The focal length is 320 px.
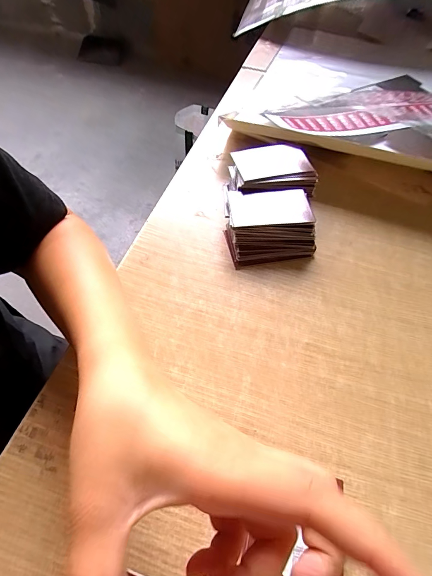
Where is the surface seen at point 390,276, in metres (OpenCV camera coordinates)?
(0.181, -0.012, 0.333)

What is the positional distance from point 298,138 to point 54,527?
0.445m

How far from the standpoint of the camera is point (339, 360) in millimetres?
278

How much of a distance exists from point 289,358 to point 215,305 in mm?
82

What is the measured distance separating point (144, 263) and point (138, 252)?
0.048 feet

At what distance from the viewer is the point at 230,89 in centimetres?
54.2

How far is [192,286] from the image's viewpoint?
1.030ft

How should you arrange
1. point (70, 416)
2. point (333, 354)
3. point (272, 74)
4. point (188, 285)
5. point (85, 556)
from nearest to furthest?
point (85, 556)
point (70, 416)
point (333, 354)
point (188, 285)
point (272, 74)

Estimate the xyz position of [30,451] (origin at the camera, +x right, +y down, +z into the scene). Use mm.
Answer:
(-132, 117, 228)

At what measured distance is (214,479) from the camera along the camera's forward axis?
112 mm

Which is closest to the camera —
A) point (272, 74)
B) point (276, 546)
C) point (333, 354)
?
point (276, 546)

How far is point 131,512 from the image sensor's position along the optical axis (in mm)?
117

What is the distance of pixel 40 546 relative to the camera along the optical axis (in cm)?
20.0

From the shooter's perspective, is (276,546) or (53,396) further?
(53,396)

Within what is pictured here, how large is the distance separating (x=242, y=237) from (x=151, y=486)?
0.251 m

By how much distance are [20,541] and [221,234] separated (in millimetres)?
297

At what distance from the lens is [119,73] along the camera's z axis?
2132 mm

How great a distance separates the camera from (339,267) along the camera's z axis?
0.336m

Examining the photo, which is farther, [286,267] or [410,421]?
[286,267]

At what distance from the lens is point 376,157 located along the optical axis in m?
0.419

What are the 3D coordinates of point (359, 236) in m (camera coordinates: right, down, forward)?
(0.163, -0.059, 0.364)

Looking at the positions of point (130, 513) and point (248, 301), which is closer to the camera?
point (130, 513)

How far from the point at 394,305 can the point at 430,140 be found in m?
0.311
